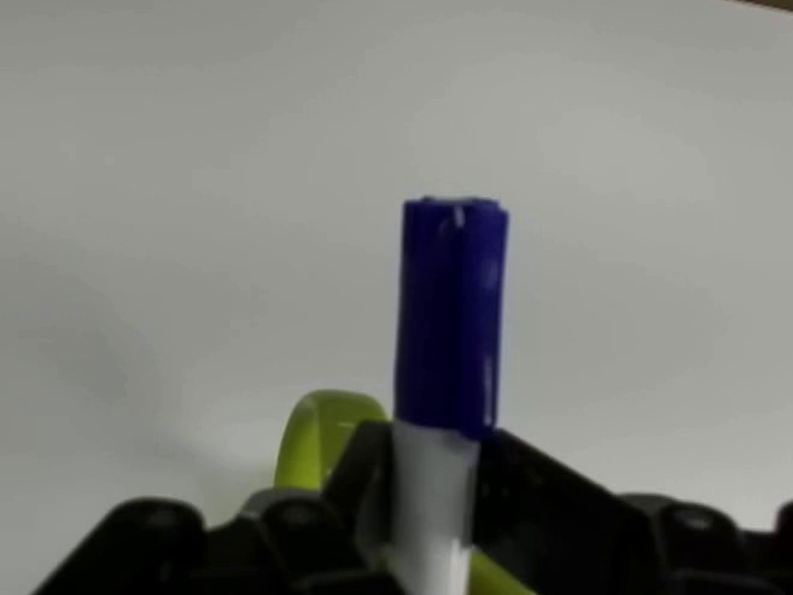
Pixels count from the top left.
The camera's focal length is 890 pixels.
Does the dark blue cap at (454, 227) fit in 0.03 metres of space side to side? (yes/no) yes
Report the longest visible dimension of the dark blue cap at (454, 227). Give it in m. Round it. I'd put the dark blue cap at (454, 227) at 0.04 metres.
